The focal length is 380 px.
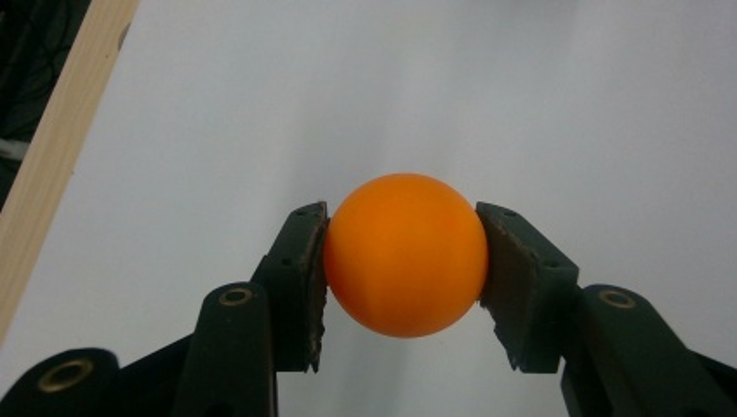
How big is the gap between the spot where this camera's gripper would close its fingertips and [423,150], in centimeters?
14.8

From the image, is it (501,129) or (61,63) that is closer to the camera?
(501,129)

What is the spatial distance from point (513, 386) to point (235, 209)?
8.43 inches

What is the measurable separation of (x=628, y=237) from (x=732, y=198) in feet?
0.182

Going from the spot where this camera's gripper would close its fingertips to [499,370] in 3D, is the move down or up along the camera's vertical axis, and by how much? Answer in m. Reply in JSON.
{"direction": "down", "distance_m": 0.084}

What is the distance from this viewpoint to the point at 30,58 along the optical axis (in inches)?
56.81

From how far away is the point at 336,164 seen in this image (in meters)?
0.265

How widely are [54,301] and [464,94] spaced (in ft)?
1.151

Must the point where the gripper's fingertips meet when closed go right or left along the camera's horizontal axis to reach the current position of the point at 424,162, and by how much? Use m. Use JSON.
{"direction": "right", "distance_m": 0.028}

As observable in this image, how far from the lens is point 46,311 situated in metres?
0.296

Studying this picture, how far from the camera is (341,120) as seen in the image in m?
0.272

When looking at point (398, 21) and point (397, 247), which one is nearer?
point (397, 247)

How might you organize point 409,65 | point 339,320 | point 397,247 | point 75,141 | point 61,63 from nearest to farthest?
point 397,247
point 339,320
point 409,65
point 75,141
point 61,63

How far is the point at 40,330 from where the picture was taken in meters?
0.293

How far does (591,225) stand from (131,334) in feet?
1.044

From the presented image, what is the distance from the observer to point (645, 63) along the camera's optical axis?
0.754 feet

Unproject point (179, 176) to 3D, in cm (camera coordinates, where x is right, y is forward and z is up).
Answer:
(-14.9, 29.6, 2.6)

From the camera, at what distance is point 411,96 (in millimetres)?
263

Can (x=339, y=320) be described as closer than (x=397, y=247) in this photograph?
No

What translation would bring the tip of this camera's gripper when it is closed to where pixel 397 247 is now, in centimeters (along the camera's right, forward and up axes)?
(-0.4, -4.4, 0.0)

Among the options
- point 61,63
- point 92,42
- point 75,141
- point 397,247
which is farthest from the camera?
point 61,63

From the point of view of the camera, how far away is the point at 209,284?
0.877ft

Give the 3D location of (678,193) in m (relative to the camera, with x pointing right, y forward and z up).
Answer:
(0.174, 0.209, 0.008)

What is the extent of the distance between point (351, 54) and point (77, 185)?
25.8 centimetres

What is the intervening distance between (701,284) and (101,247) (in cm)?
40.1

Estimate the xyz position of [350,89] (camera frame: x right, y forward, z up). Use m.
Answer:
(-0.014, 0.277, 0.087)

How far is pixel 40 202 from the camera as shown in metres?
0.347
